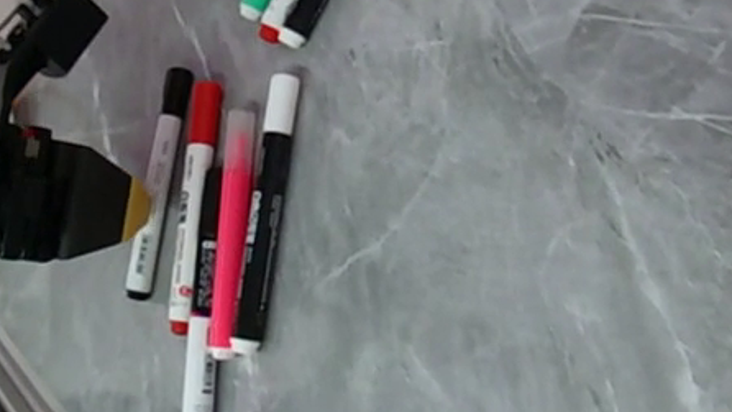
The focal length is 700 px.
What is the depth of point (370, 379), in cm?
30.1
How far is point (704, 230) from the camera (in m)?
0.221
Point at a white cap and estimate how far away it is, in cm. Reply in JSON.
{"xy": [284, 87], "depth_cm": 36.3}
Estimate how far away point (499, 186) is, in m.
0.283
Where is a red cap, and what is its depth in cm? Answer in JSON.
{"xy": [207, 94], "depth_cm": 40.3}
